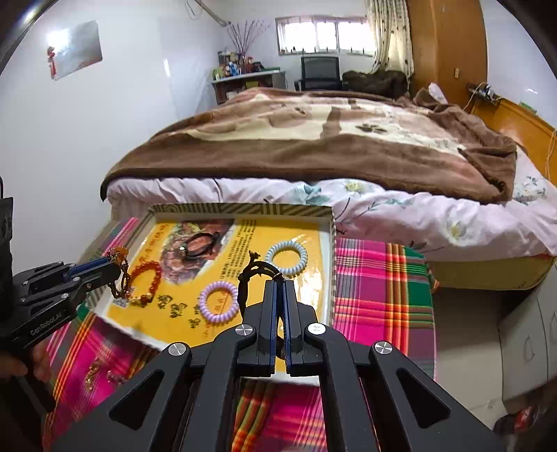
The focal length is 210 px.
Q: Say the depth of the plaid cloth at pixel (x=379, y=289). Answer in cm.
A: The camera sees the plaid cloth at pixel (x=379, y=289) at a depth of 23.0 centimeters.
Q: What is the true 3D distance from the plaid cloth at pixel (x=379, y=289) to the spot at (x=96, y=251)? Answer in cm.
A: The segment joining the plaid cloth at pixel (x=379, y=289) and the spot at (x=96, y=251) has a length of 51.7 centimeters.
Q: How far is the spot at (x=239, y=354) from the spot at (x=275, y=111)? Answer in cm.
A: The spot at (x=275, y=111) lies at a distance from the spot at (x=239, y=354) of about 101.6 centimeters.
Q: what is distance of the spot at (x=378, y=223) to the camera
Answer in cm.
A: From where the picture was taken, the spot at (x=378, y=223) is about 40.8 centimeters away.
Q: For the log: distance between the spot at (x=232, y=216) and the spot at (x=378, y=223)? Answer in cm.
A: Measured point to point, the spot at (x=232, y=216) and the spot at (x=378, y=223) are 29.0 centimeters apart.
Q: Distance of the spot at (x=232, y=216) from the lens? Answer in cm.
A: From the lens, the spot at (x=232, y=216) is about 33.7 centimeters away.
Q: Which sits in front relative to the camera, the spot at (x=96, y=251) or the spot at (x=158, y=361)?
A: Weighing the spot at (x=96, y=251) against the spot at (x=158, y=361) for camera distance, the nearer is the spot at (x=158, y=361).
